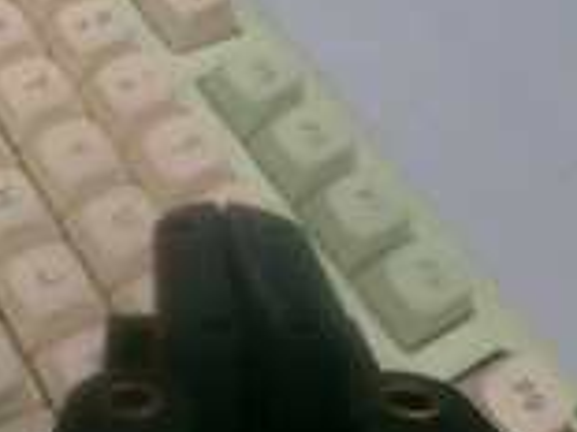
<question>quick q: pixel <496, 16> farther from cam than pixel <72, 277>?
1) Yes 2) No</question>
<answer>1</answer>
<question>Depth ordering question: pixel <374, 87> in front of pixel <5, 351> relative to the camera?
1) No 2) Yes</question>
<answer>1</answer>
<question>Is pixel <94, 404> less than 20 cm out from the lens?
1) Yes 2) No</question>
<answer>1</answer>
<question>How far into the scene is pixel <102, 150>, counting from the camera?
1) 16 cm 2) 23 cm 3) 11 cm</question>
<answer>1</answer>
